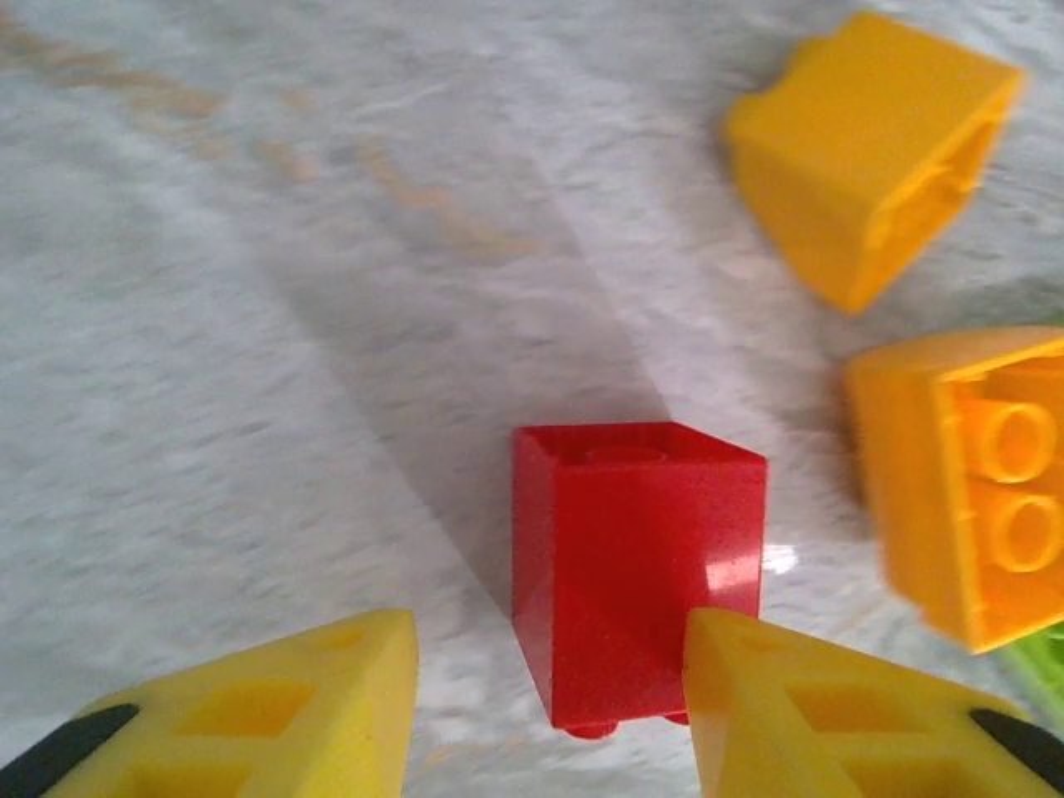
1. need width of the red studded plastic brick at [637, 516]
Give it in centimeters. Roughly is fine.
about 4cm
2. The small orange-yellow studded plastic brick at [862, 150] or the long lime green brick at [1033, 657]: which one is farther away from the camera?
the long lime green brick
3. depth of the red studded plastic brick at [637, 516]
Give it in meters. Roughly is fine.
about 0.09m
